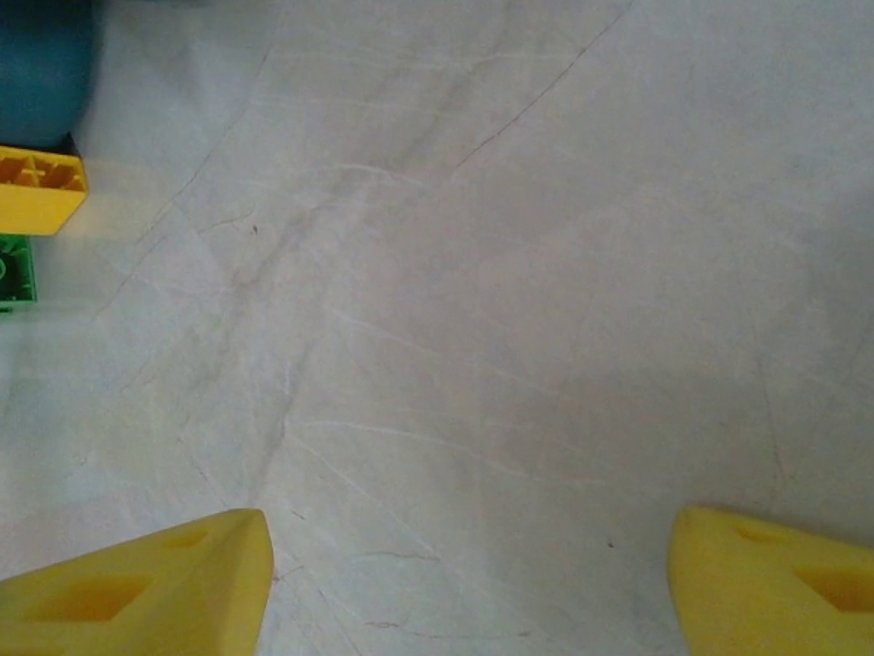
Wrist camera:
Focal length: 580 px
Horizontally, the loose yellow lego at 37,187 is offset from the gripper to the left.
Along the tool axis, the loose yellow lego at 37,187 sits beyond the tool tip by 13 cm.
In the tool frame, the loose yellow lego at 37,187's up/down displacement from the approach line is 3 cm up.
